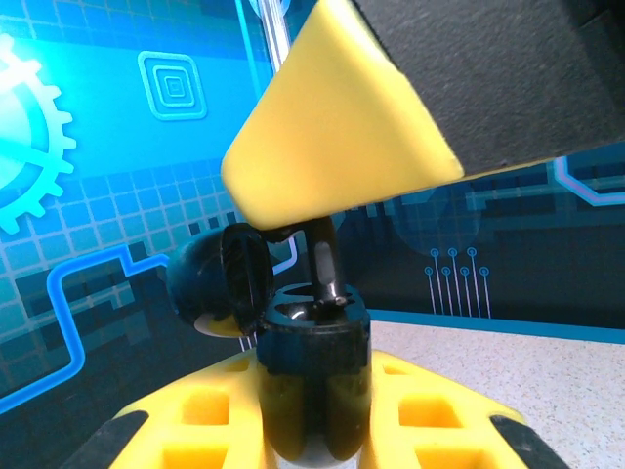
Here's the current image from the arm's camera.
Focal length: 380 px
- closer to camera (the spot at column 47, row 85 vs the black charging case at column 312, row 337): the black charging case at column 312, row 337
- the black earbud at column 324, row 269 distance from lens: 72 mm
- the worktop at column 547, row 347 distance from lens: 589 mm
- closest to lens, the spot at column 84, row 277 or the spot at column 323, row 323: the spot at column 323, row 323
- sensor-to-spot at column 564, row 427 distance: 432 mm
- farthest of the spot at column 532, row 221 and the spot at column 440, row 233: the spot at column 440, row 233
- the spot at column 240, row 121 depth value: 774 mm
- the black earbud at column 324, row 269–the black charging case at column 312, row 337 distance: 16 mm
